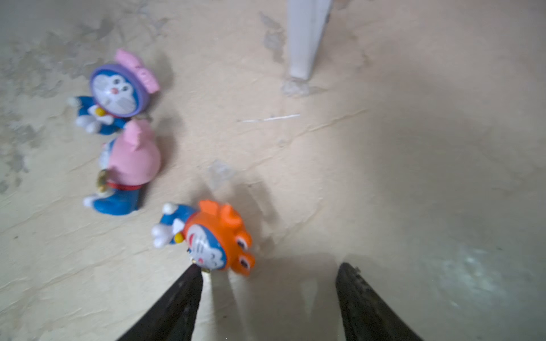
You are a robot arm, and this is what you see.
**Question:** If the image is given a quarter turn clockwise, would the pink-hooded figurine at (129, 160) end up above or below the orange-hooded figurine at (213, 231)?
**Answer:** Above

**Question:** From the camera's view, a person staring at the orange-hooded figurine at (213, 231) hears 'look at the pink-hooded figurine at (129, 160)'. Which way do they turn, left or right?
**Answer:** Left

